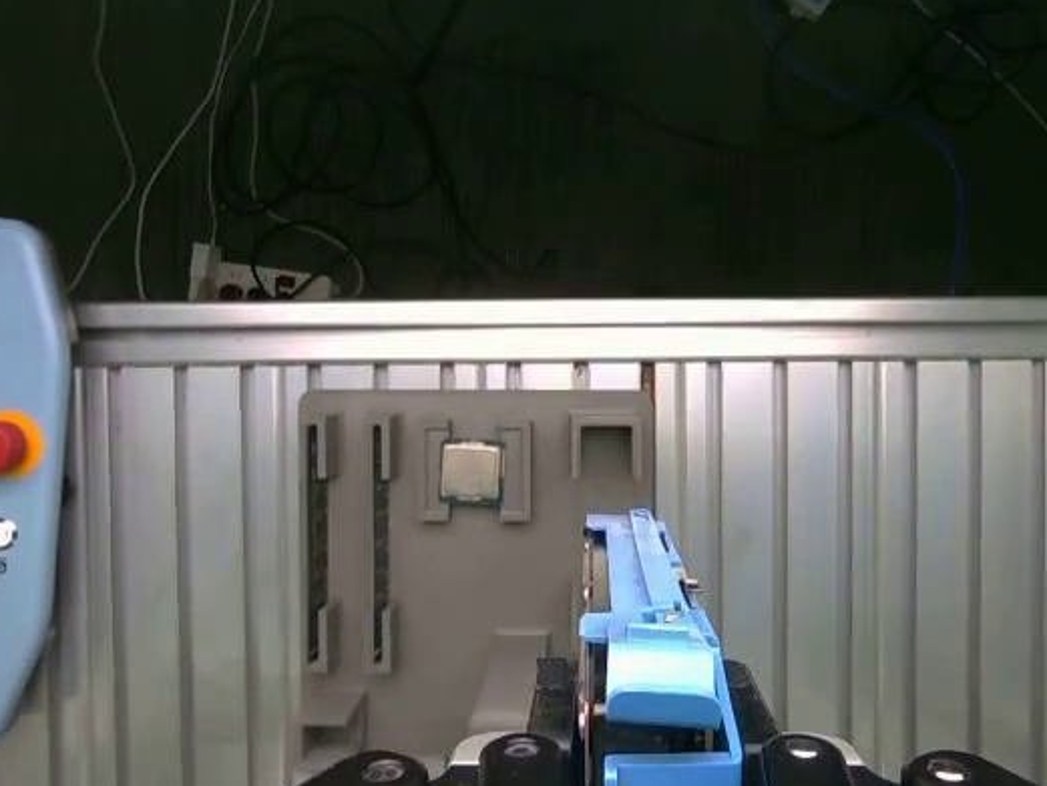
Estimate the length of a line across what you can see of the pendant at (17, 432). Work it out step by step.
True span ~ 27.2 cm
Opposite edges: (17, 222), (17, 708)
Apparent span = 708 - 222 = 486 px
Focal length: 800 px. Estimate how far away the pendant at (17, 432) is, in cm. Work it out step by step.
Depth = focal length * true span / apparent span = 800 * 27.2 / 486 = 44.8 cm
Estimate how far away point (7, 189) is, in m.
1.296
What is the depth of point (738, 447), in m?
0.478
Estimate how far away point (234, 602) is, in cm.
47.3
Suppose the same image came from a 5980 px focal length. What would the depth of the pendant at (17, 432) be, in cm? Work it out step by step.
Depth = focal length * true span / apparent span = 5980 * 27.2 / 486 = 334.7 cm
